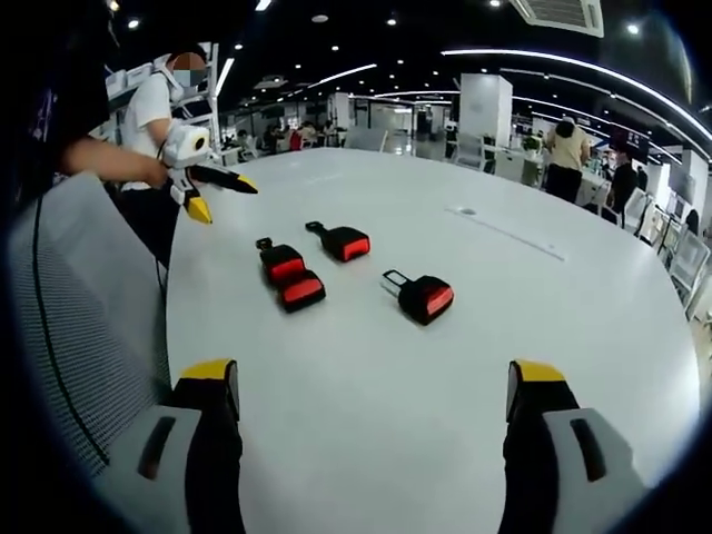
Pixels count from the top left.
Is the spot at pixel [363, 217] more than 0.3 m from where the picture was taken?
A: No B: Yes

B

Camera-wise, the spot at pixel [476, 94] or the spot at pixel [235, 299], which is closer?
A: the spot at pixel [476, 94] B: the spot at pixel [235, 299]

B

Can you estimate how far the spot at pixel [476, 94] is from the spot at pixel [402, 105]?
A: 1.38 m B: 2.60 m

B

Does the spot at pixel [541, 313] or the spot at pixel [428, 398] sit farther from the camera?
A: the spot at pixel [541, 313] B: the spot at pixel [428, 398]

A

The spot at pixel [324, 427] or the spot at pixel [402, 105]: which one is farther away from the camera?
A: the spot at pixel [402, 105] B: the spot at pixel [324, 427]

A

